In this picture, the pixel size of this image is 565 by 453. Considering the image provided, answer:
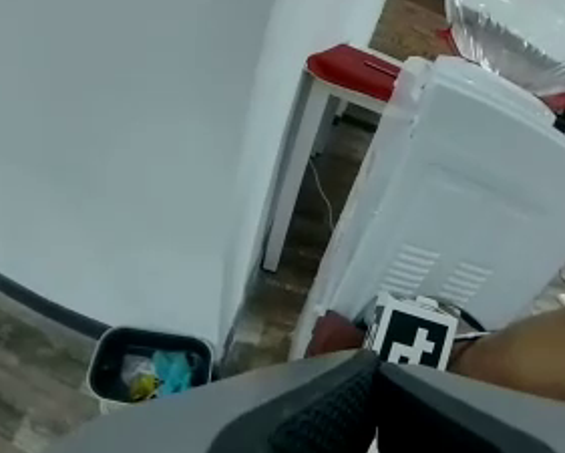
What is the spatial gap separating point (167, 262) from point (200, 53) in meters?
0.357

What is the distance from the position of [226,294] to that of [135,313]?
0.774 ft

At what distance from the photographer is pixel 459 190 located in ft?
0.877

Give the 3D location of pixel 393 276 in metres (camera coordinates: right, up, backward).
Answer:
(0.133, -0.063, -0.353)

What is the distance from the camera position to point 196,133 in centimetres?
39.9

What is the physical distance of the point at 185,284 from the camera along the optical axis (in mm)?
584

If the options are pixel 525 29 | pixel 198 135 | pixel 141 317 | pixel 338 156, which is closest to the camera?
pixel 525 29

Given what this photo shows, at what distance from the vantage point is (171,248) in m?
0.534

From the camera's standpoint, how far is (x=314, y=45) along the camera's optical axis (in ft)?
2.200

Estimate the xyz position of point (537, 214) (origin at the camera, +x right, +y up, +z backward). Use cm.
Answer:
(27.6, 1.3, -25.6)

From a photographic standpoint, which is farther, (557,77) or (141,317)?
(141,317)

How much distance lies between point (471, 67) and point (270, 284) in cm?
92.4

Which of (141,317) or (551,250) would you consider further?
(141,317)

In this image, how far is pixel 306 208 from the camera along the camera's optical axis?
1472 millimetres

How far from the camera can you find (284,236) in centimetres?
102.5

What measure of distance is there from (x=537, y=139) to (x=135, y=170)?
517mm

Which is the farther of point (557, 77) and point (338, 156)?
point (338, 156)

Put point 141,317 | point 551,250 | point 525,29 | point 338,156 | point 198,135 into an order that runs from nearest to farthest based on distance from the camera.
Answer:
1. point 525,29
2. point 551,250
3. point 198,135
4. point 141,317
5. point 338,156

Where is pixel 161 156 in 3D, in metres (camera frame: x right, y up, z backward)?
(-0.171, 0.096, -0.430)

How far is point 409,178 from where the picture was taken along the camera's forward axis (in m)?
0.273

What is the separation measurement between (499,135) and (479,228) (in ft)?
0.356

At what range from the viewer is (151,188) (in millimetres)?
467

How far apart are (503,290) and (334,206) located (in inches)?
49.14
